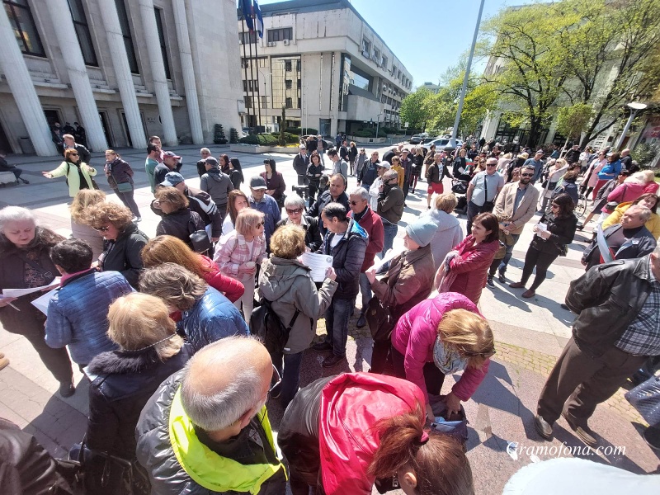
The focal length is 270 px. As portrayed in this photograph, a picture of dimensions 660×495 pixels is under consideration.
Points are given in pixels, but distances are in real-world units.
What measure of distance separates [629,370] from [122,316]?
12.3 ft

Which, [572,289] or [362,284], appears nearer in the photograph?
[572,289]

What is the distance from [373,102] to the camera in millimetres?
51469

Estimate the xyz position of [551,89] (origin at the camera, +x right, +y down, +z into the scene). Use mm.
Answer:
(15977, -11395, 19672)

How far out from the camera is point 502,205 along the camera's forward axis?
16.7 feet

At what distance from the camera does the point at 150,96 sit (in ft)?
63.7

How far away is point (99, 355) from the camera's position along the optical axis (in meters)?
1.45

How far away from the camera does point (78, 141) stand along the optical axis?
15227 mm

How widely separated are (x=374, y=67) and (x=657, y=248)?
58.0 metres

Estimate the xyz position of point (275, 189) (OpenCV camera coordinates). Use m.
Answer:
(-1.19, -1.28, 6.01)

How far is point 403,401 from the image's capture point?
125 cm

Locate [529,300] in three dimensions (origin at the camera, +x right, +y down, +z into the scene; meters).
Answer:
(3.45, 0.92, 4.72)

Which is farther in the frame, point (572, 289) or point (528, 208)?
point (528, 208)

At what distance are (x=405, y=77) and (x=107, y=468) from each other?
93.8 meters

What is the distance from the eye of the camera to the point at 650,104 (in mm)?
15469

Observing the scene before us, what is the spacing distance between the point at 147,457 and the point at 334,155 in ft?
26.0

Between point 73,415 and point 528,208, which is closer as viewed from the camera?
point 73,415

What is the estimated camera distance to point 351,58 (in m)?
42.7

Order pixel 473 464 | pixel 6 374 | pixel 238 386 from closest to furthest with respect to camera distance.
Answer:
pixel 238 386 → pixel 473 464 → pixel 6 374

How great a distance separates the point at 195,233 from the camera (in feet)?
10.8

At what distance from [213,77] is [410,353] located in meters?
27.2

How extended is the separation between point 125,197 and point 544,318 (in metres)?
9.07

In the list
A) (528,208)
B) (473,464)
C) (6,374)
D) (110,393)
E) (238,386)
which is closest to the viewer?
(238,386)
